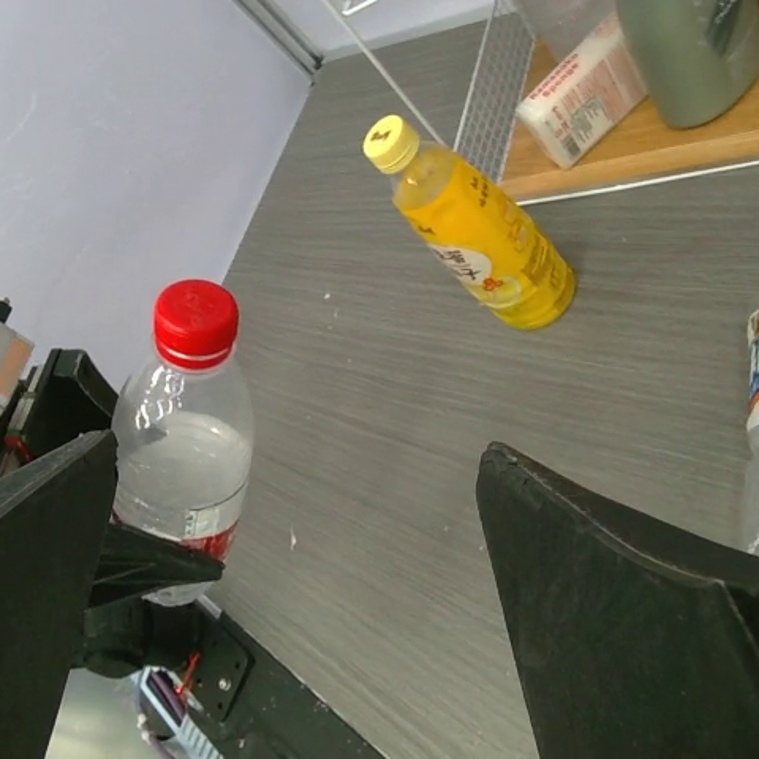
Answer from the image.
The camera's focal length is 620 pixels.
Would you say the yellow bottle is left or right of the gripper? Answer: right
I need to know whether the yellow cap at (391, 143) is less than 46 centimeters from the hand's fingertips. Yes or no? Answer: yes
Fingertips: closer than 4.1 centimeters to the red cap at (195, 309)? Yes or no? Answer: no
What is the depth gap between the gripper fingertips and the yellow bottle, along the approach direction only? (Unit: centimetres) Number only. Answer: 25.5
